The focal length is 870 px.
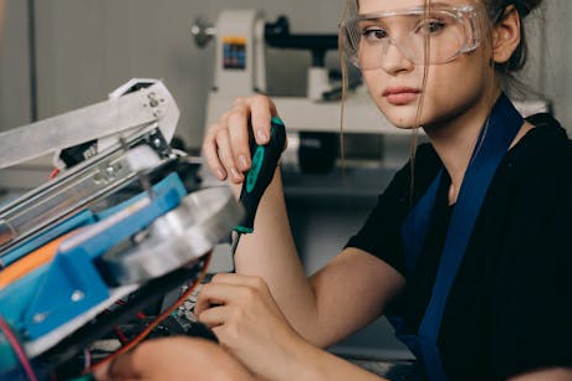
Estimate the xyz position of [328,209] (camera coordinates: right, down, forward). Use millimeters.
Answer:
(129, 56, 2610)

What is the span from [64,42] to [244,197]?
1942 mm

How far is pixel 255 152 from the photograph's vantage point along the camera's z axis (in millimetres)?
1225

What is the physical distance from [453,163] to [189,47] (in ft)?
5.60

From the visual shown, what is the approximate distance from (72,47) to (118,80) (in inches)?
7.7

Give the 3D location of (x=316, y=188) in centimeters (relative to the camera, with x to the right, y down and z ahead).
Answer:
(9, -1, 256)

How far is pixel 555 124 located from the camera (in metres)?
1.20

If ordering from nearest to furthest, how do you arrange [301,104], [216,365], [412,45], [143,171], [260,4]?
[216,365] → [143,171] → [412,45] → [301,104] → [260,4]

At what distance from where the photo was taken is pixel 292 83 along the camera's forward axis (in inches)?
109

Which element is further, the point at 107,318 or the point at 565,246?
the point at 565,246

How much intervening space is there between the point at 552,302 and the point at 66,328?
1.75ft

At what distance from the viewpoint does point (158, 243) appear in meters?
0.67

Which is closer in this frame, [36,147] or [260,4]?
[36,147]

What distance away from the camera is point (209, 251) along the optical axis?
2.25ft

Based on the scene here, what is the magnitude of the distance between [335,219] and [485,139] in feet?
4.73

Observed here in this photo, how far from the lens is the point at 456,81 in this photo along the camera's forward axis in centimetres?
121

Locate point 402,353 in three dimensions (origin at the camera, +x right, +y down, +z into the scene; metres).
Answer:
(0.34, 0.47, 2.52)

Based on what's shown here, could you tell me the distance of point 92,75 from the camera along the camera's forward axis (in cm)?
297

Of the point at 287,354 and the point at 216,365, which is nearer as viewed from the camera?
the point at 216,365

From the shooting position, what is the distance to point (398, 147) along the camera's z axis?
8.92ft

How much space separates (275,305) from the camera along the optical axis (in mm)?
953

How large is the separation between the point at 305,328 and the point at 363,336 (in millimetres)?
1307

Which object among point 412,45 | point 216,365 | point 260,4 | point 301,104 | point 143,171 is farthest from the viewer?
point 260,4
